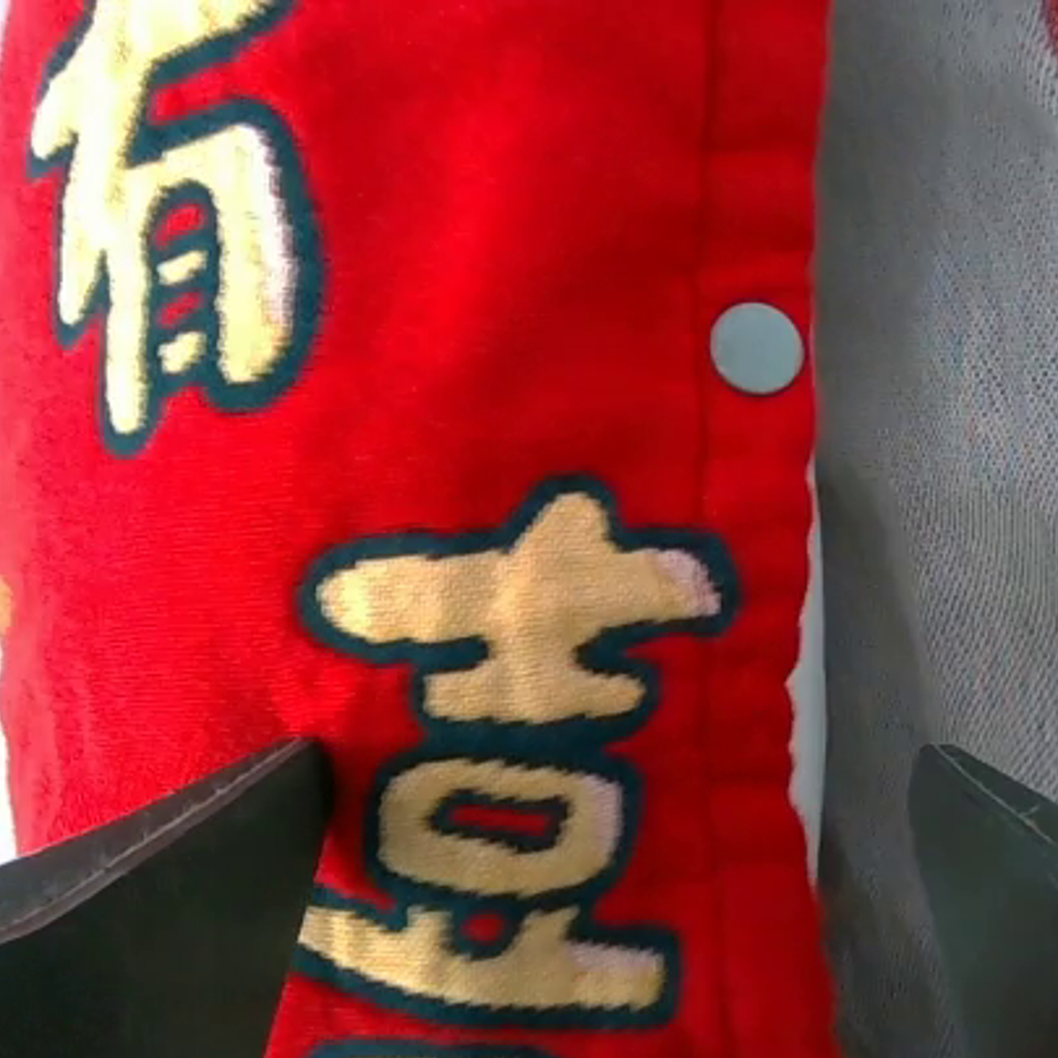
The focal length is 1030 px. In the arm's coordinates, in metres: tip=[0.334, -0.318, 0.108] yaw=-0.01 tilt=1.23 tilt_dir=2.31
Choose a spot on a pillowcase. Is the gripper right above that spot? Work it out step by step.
Pillowcase: pixel (489, 523)
Spot straight below the gripper: (621, 759)
Gap right in the picture ≈ -0.001 m
Gap up in the picture ≈ 0.034 m
Picture right, in the arm's axes = (cos(yaw), sin(yaw)) = (cos(-0.01), sin(-0.01)) = (1.000, -0.010)
Picture up, in the arm's axes = (-sin(yaw), cos(yaw)) = (0.010, 1.000)
Move = gap right * picture right + gap up * picture up = -0.001 * (1.000, -0.010) + 0.034 * (0.010, 1.000) = (-0.001, 0.034) m
New position = tip + move = (0.334, -0.318) + (-0.001, 0.034) = (0.333, -0.284) m
Distance to move = sqrt((-0.001)^2 + 0.034^2) = 0.034 m
Lined up (within 0.02 m)? 0.034 >= 0.02, so no
